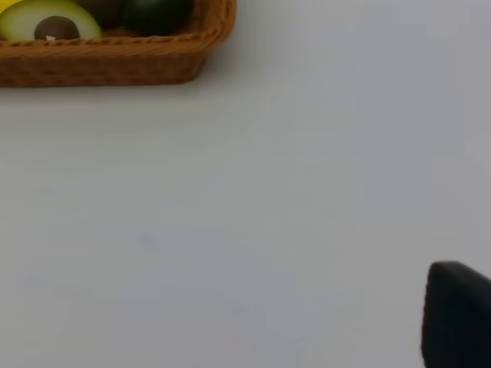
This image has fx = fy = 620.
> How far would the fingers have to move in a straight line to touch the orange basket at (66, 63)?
About 42.6cm from the orange basket at (66, 63).
